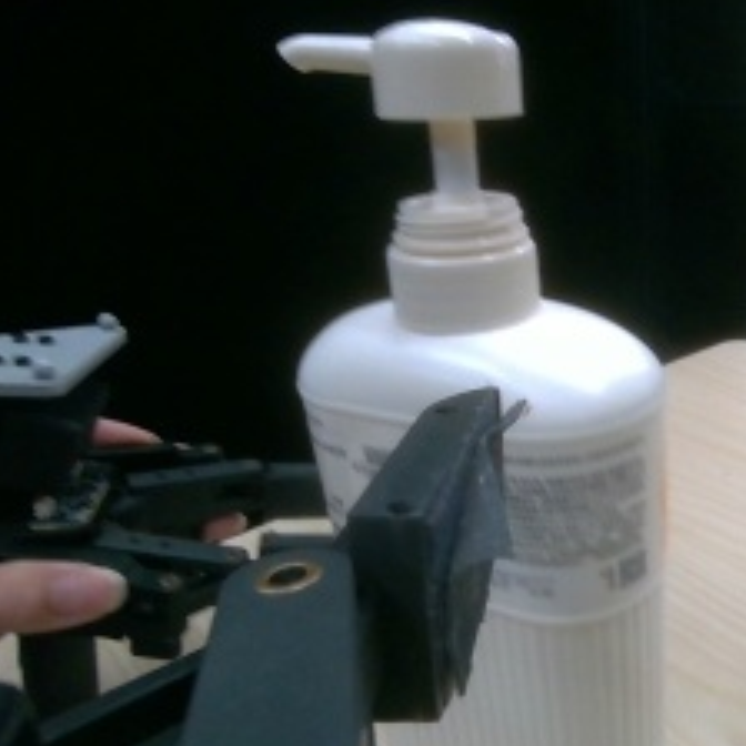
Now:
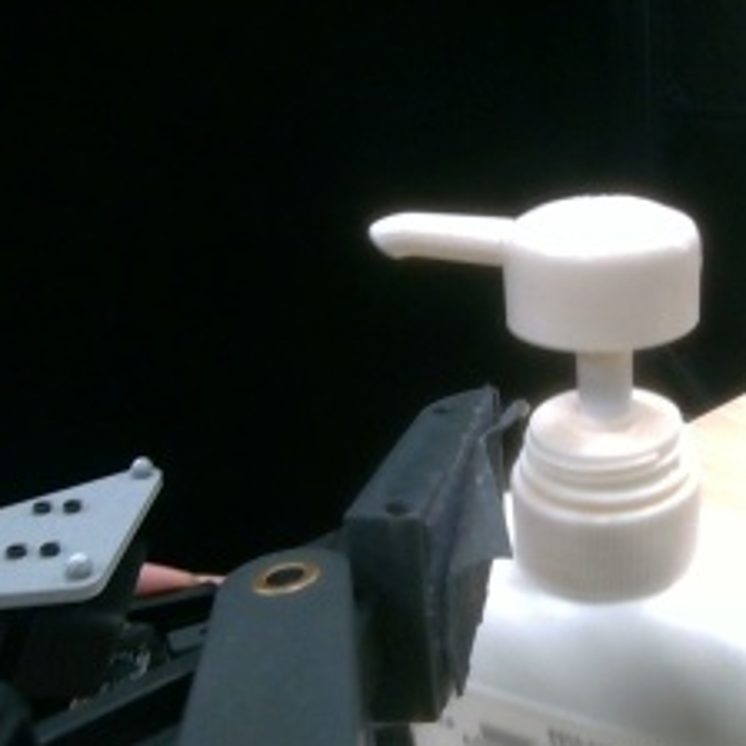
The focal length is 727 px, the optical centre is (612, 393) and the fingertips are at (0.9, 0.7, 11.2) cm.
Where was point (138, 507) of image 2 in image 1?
[103, 347]
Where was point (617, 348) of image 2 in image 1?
[450, 118]
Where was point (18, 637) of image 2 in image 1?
out of view
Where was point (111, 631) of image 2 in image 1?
[72, 436]
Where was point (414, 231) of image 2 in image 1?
[310, 46]
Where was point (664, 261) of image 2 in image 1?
[487, 50]
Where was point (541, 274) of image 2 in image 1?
[392, 59]
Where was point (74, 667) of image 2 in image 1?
[40, 466]
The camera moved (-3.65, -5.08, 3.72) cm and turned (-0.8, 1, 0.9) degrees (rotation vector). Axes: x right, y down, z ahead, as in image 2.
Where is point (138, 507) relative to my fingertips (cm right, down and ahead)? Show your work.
In image 1: (103, 347)
Lens distortion: small
With the camera's turn undone = (103, 347) rotated by (0.8, -1, -0.9) degrees = (83, 344)
Disparity in y = 344 - 507 = -163 px
Pixels from centre = 344 - 393 = -49 px
Depth = (focal length * move down - pixels from centre * move ahead) / disparity = (727 * (-5.08) - (-49) * 3.72) / (-163) = (-3693.16 - (-182.28)) / (-163) = -3510.88 / (-163) = 21.5 cm
Right of the camera: about -14.2 cm
Down from the camera: about 3.4 cm
Offset = (right, down, depth) - fingertips = (-14.2, 3.4, 21.5) - (0.9, 0.7, 11.2) = (-15.1, 2.7, 10.3) cm
Between the fingers? no
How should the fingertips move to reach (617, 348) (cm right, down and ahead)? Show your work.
In image 1: (450, 118)
Lens distortion: small
With the camera's turn undone = (450, 118) rotated by (0.8, -1, -0.9) degrees = (431, 108)
Disparity in y = 108 - 348 = -240 px
Pixels from centre = 108 - 393 = -285 px
Depth = (focal length * move down - pixels from centre * move ahead) / disparity = (727 * (-5.08) - (-285) * 3.72) / (-240) = (-3693.16 - (-1060.2)) / (-240) = -2632.96 / (-240) = 11.0 cm
Right of the camera = (x - centre x) * depth / focal length = (617 - 612) * 11.0 / 727 = 0.1 cm
Down from the camera = (y - centre y) * depth / focal length = (348 - 393) * 11.0 / 727 = -0.7 cm
Offset = (right, down, depth) - fingertips = (0.1, -0.7, 11.0) - (0.9, 0.7, 11.2) = (-0.8, -1.4, -0.2) cm
Between the fingers? maybe
